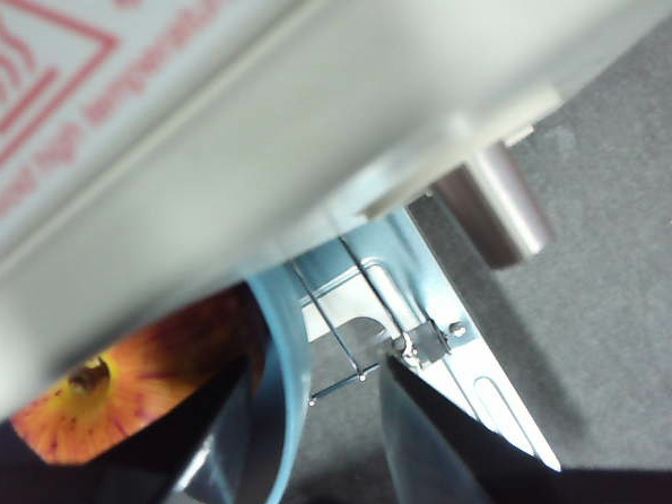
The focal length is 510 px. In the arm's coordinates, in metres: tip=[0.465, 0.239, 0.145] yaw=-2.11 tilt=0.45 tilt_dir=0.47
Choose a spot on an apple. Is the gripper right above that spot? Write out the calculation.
Apple: at (119, 390)
Where the gripper would land: (319, 367)
Gap right in the image ≈ -0.043 m
Gap up in the image ≈ -0.004 m
Image right, in the arm's axes = (cos(yaw), sin(yaw)) = (cos(-2.11), sin(-2.11)) = (-0.513, -0.858)
Image up, in the arm's axes = (-sin(yaw), cos(yaw)) = (0.858, -0.513)
Move = gap right * image right + gap up * image up = -0.043 * (-0.513, -0.858) + (-0.004) * (0.858, -0.513) = (0.019, 0.039) m
Goal = tip + move = (0.465, 0.239) + (0.019, 0.039) = (0.484, 0.278) m
Distance to move = sqrt(0.019^2 + 0.039^2) = 0.043 m
Lined up (within 0.02 m)? 0.043 >= 0.02, so no
